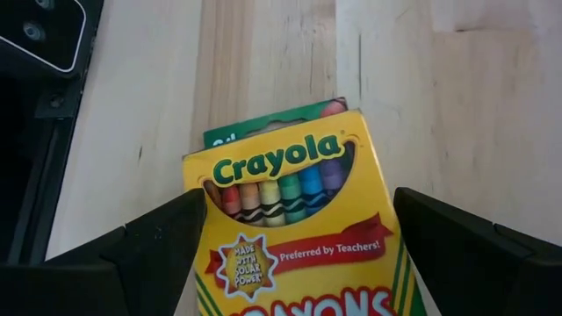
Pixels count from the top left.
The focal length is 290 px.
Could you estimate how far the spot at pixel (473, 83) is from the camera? 0.123 meters.
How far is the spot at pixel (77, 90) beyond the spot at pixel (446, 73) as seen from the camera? 0.025 meters.
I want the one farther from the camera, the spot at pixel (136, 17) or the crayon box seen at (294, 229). The spot at pixel (136, 17).
